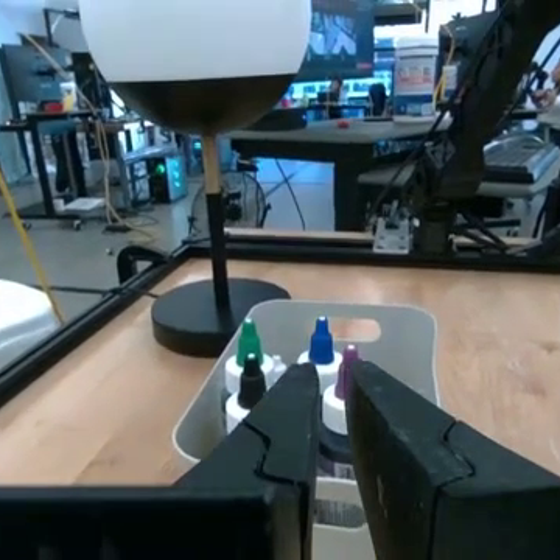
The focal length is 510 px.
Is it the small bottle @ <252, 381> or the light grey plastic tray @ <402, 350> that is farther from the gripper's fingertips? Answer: light grey plastic tray
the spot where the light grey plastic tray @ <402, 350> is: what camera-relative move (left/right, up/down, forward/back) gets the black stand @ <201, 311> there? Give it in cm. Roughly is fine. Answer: 18 to the right, 2 down, 14 back
